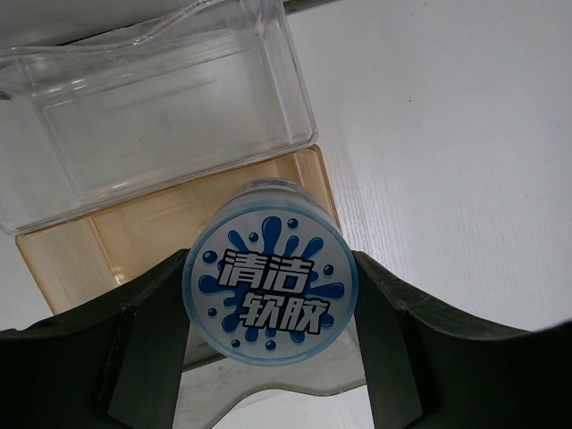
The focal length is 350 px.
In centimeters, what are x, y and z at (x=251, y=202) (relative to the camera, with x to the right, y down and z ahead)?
(-1.3, -0.6, 11.9)

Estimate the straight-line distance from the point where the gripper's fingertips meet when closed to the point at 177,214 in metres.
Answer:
0.121

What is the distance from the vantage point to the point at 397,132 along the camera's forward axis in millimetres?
252

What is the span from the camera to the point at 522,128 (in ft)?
0.866

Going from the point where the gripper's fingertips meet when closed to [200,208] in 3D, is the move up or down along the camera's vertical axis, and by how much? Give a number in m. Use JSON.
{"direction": "up", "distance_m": 0.024}

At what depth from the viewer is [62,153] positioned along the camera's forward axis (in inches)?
8.84

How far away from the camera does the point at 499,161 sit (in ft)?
0.880

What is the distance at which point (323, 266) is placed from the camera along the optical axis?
0.404ft

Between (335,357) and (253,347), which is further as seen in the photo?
(335,357)

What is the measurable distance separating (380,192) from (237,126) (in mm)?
114

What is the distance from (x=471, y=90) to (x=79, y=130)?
0.888 feet

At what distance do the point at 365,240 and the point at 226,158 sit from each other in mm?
121

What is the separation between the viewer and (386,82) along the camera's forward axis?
0.242 metres

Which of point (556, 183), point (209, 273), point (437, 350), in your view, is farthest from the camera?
point (556, 183)

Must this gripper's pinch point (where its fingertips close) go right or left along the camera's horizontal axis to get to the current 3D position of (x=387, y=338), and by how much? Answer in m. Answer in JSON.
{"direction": "right", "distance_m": 0.032}

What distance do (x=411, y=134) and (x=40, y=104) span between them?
0.247m

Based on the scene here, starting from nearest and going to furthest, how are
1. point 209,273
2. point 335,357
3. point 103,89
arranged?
1. point 209,273
2. point 103,89
3. point 335,357

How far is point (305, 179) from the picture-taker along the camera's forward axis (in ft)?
0.821

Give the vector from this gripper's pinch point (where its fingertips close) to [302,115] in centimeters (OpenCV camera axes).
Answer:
(1.5, -8.7, 9.0)

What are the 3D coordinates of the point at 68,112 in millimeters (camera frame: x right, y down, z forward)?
(-139, -68, 219)

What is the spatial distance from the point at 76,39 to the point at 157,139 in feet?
0.249

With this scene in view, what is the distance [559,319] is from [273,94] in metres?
0.320

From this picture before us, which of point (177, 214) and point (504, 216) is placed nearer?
point (177, 214)

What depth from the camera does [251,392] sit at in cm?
24.4

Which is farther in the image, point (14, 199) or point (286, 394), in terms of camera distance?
point (286, 394)

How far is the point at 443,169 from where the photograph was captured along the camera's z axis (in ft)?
0.864

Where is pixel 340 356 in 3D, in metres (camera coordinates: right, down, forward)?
(0.037, 0.097, 0.247)
